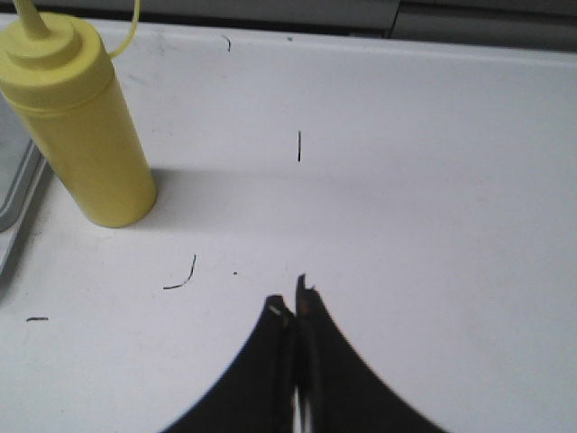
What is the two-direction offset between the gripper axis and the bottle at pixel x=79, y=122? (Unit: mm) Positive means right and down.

-126, -25

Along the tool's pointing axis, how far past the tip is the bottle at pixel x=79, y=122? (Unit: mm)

165

